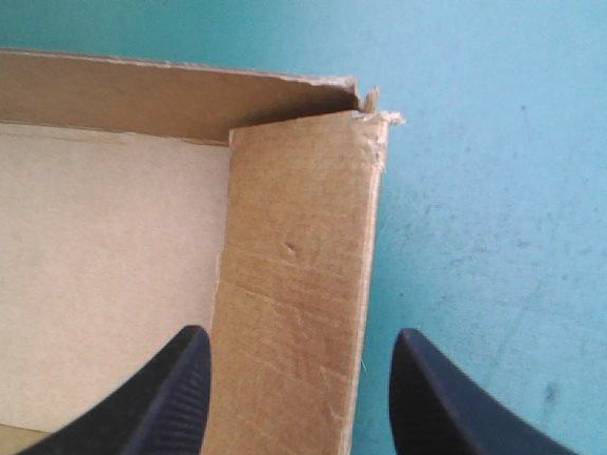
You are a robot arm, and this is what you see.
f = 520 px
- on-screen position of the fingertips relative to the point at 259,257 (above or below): below
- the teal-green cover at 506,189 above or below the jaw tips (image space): above
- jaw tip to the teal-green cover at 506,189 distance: 19.4 cm
